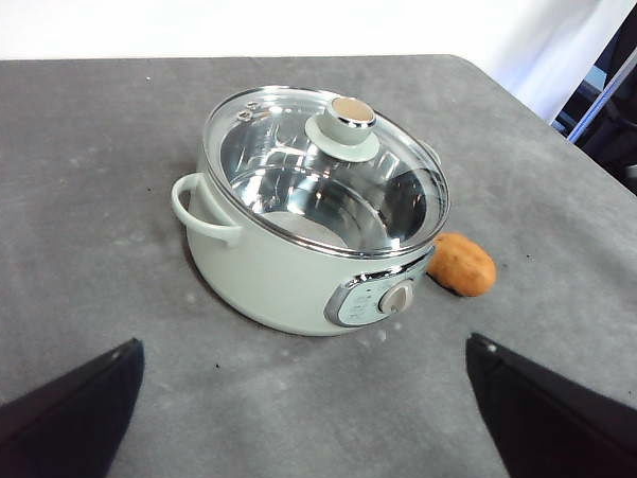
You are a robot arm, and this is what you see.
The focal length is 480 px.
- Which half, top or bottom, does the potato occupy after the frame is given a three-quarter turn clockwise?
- Top
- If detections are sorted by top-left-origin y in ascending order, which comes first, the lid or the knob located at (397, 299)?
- The lid
